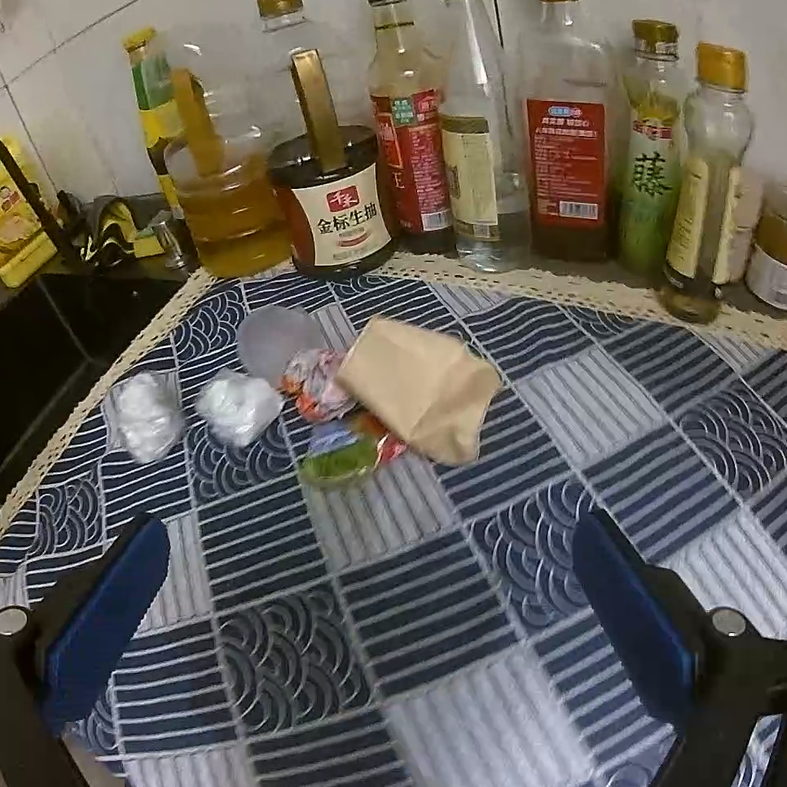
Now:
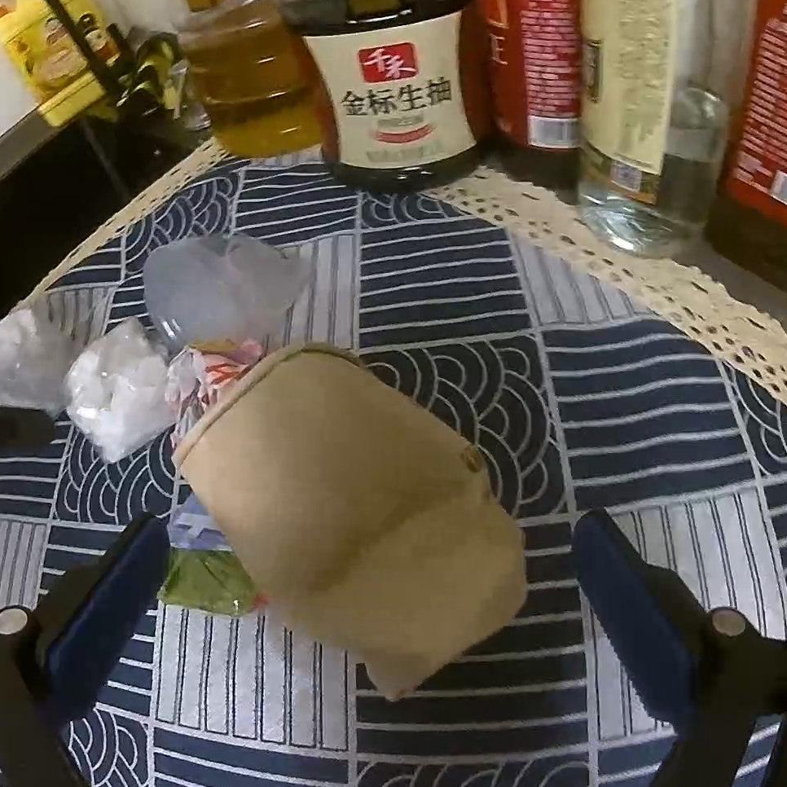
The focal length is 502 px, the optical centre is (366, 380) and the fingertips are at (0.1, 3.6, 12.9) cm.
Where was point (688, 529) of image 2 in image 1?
[569, 372]
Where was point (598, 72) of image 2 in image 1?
[457, 182]
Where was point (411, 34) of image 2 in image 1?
[354, 180]
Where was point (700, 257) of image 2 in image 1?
[532, 262]
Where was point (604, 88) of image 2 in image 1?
[462, 189]
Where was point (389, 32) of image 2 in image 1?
[344, 181]
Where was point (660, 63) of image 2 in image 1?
[487, 169]
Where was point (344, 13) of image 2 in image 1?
[315, 172]
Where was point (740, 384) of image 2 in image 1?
[572, 310]
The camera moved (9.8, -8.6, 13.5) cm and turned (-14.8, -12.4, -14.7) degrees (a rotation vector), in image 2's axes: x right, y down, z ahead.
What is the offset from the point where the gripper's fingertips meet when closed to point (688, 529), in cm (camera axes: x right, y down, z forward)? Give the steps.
Match in image 1: (569, 372)
Lens distortion: too large to triangulate
Estimated depth ≈ 13.4 cm
Right of the camera ≈ 10.5 cm
Down from the camera ≈ 4.9 cm
From the fingertips = (right, down, depth) - fingertips = (10.5, 4.9, 13.4) - (0.1, 3.6, 12.9) = (10.4, 1.3, 0.5) cm
Would closing now pinch that exact spot? no
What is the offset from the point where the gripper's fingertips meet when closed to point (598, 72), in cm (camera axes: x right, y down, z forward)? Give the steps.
Match in image 1: (457, 182)
Lens distortion: too large to triangulate
Estimated depth ≈ 14.3 cm
Right of the camera ≈ 8.5 cm
Down from the camera ≈ -11.3 cm
From the fingertips = (right, down, depth) - fingertips = (8.5, -11.3, 14.3) - (0.1, 3.6, 12.9) = (8.4, -14.9, 1.4) cm
Would closing now pinch that exact spot? no
